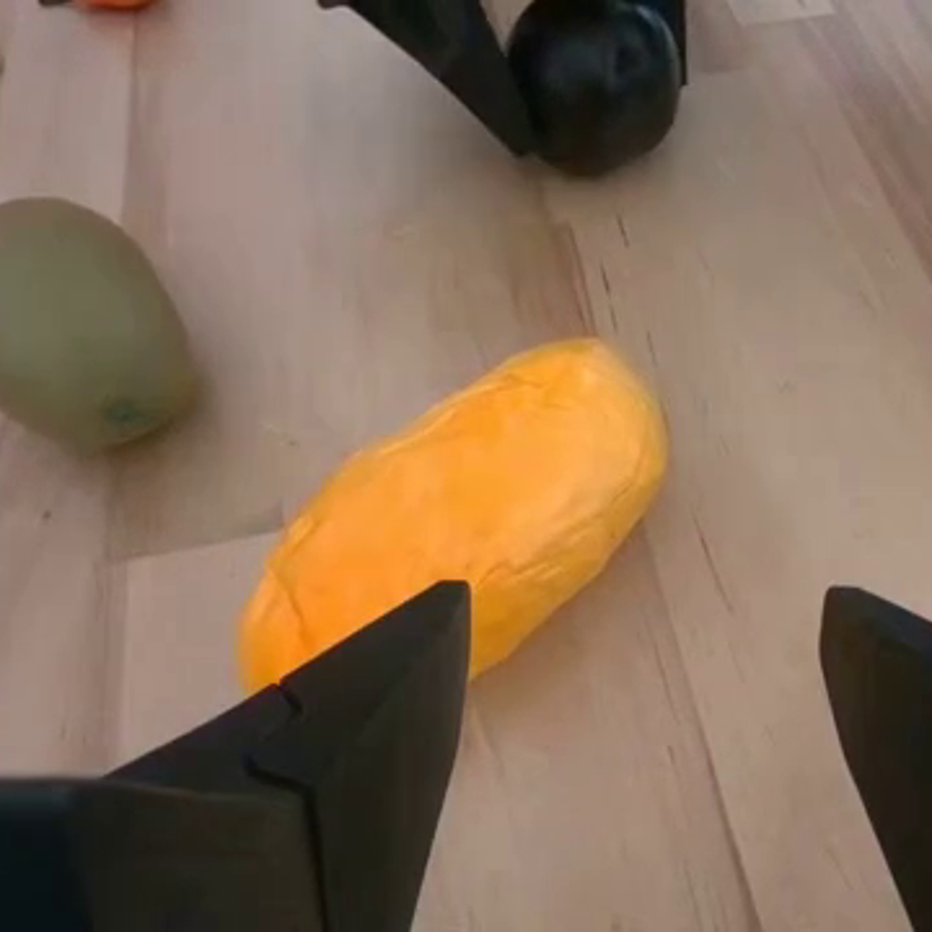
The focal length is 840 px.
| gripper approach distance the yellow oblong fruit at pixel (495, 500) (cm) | 6.2 |
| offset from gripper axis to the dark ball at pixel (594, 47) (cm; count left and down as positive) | 0.8, -8.7 |
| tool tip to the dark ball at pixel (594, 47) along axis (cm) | 18.4 |
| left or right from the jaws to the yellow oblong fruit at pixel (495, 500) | left |
